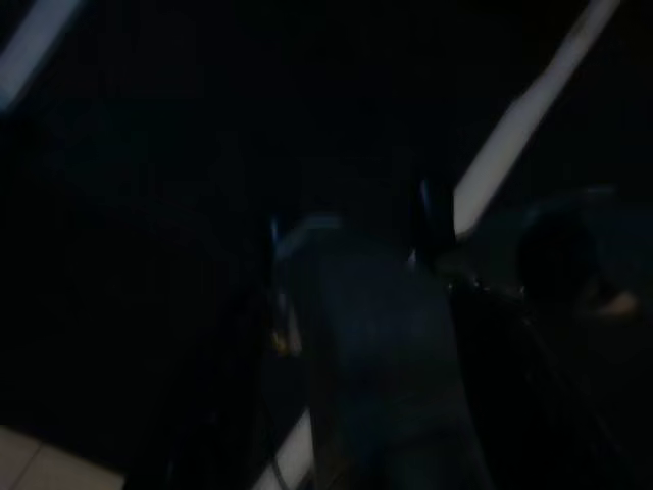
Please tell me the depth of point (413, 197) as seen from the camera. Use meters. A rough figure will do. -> 0.67 m
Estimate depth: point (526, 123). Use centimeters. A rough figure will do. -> 68 cm
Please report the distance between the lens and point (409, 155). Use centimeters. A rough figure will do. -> 65 cm
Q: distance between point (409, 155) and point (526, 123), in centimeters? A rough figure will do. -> 21 cm
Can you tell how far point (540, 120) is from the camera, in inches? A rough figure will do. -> 27 in
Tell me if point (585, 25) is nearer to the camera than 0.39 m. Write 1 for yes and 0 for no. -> 0
